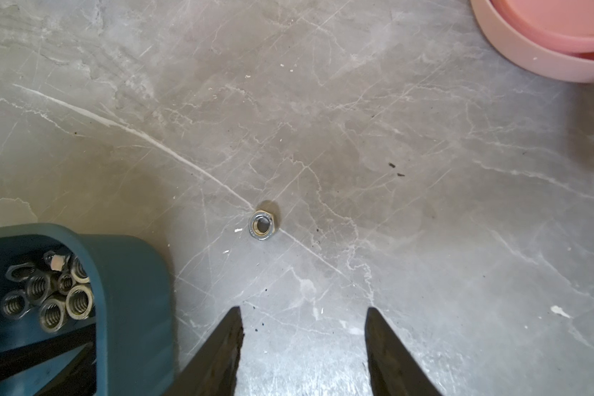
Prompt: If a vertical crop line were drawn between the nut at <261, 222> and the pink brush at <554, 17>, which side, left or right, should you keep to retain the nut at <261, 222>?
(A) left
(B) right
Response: A

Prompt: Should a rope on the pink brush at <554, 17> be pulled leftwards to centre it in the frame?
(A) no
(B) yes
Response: B

